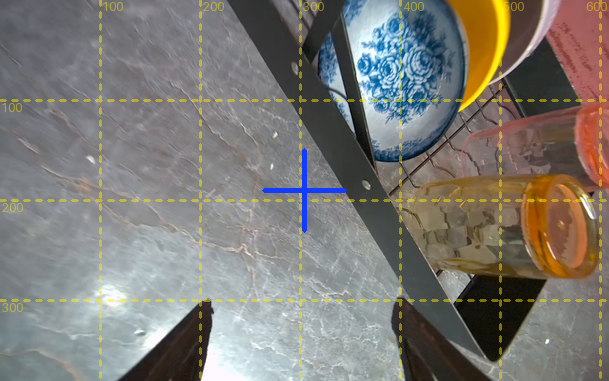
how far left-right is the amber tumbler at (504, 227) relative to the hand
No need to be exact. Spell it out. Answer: One hundred thirty-six millimetres to the right
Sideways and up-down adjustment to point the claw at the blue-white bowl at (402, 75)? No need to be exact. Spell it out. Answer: Ninety millimetres to the right, eighty-seven millimetres up
